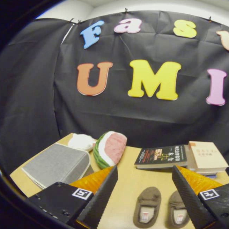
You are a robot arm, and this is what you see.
1. hey which is further back, the table at (132, 185) or the spot at (147, 153)
the spot at (147, 153)
2. In terms of distance to the camera, which is greater: the spot at (77, 145) or the spot at (81, 103)?
the spot at (81, 103)
3. What's the depth to the spot at (55, 132)? Roughly is fine.
about 42 inches
4. I want to know how far the spot at (194, 143) is from the camera. Roughly is fine.
about 18 inches
5. Measure the straight-line distance from the table at (132, 185) to the spot at (55, 132). Roughly is fine.
about 38 inches
6. How far is the spot at (122, 117) from where the picture was taken? Roughly is fine.
about 33 inches
7. Please report the distance between the lens and the spot at (113, 81). Roughly is fine.
about 33 inches
8. how far is the spot at (194, 143) from the spot at (122, 117) in real life
Roughly is fine.
about 21 inches
